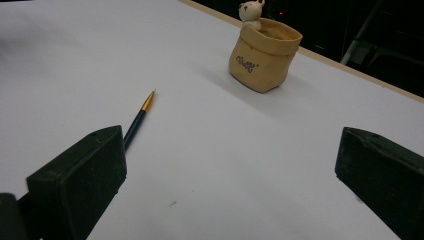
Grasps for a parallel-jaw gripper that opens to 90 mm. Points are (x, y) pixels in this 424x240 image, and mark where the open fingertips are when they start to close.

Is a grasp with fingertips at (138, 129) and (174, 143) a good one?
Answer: No

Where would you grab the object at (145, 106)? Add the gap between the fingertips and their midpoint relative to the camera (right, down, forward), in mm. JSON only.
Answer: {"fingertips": [[128, 114], [155, 119]], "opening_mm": 30, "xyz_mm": [-75, -3, 234]}

